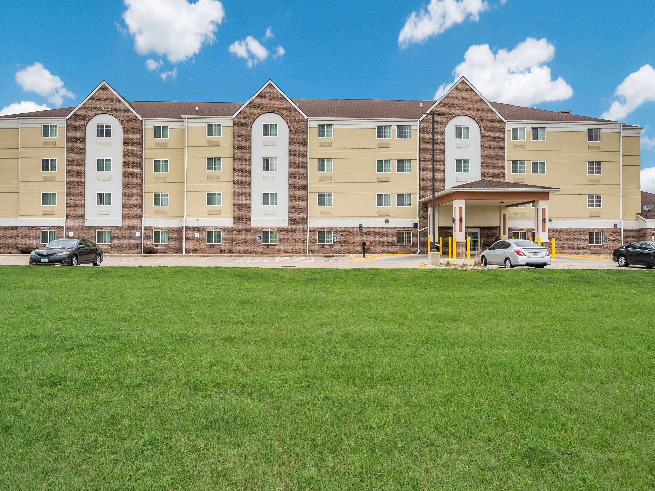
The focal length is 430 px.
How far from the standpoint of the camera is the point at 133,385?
446 centimetres

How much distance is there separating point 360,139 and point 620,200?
80.0 feet

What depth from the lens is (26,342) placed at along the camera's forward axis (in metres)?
6.11

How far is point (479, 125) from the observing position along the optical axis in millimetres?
38560

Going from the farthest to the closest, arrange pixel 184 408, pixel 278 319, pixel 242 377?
pixel 278 319 → pixel 242 377 → pixel 184 408

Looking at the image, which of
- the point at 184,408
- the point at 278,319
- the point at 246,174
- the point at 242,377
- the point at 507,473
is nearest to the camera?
the point at 507,473

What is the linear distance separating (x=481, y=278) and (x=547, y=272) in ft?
13.7

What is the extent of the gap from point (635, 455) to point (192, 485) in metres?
3.14

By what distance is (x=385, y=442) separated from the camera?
10.9 ft

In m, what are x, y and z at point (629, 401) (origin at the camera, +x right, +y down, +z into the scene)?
(2.87, 1.49, 4.12)

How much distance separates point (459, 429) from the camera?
3.51 m

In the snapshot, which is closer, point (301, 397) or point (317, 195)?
point (301, 397)

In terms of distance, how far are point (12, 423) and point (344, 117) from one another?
37.2m

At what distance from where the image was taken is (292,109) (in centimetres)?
3829

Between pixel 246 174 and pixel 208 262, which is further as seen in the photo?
pixel 246 174

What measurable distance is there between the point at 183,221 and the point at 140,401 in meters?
35.7

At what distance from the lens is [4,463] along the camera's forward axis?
117 inches

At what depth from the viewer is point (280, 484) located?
2803 mm

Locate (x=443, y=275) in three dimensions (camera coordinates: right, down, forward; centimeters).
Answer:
(479, 122, 1783)

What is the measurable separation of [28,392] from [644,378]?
21.4ft

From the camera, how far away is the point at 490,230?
38.1 m

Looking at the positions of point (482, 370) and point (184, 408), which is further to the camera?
point (482, 370)

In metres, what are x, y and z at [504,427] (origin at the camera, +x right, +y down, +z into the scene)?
(1.47, 1.51, 3.58)
